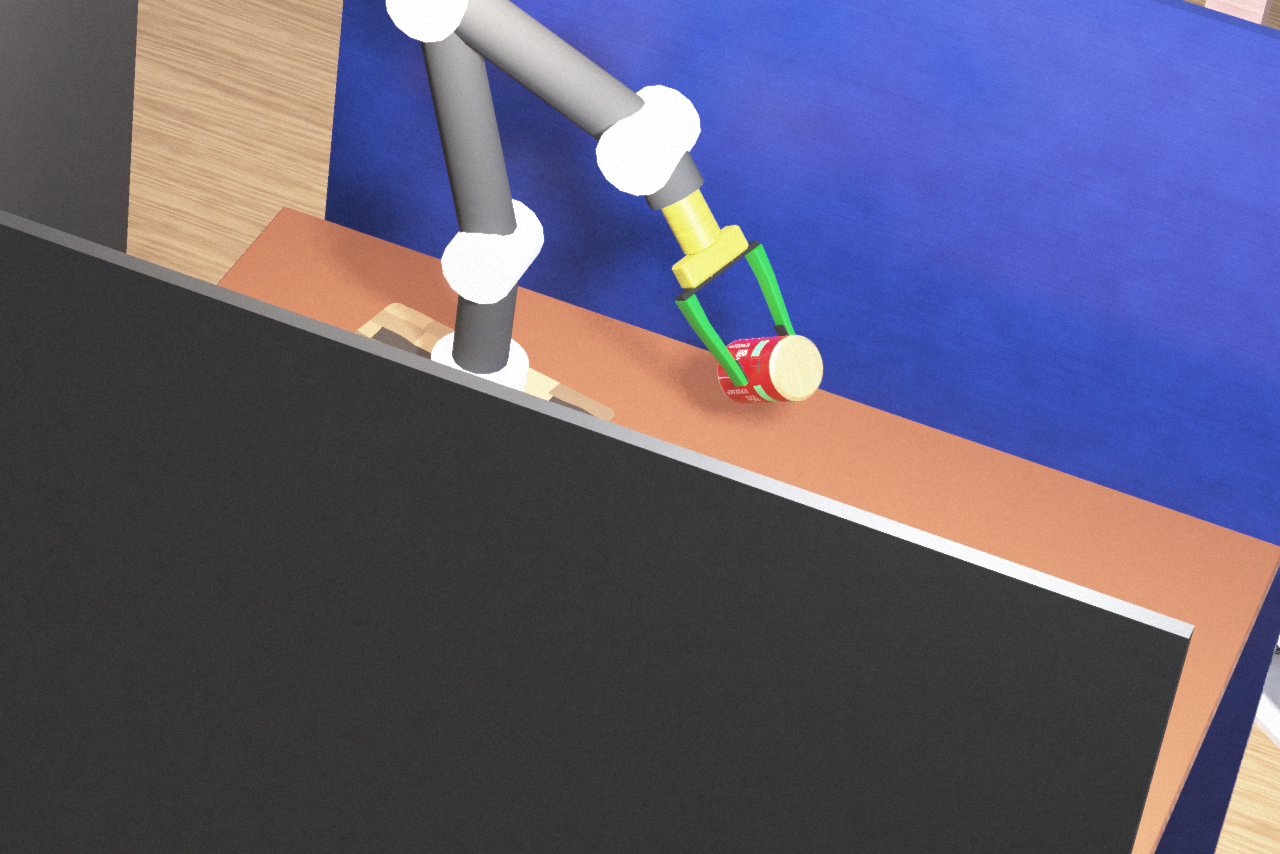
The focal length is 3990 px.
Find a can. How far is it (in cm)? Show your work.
Location: (774, 369)
Edge pixels: (718, 374), (822, 366)
Size in the image = √((822 − 718)² + (374 − 366)²) = 104 px
Actual size ≈ 12.3 cm
Depth = focal length × actual size / size in the image = 3990 × 12.3 / 104 = 471.9 cm
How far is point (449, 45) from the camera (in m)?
4.388
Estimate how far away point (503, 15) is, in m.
4.367
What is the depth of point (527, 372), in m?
4.673
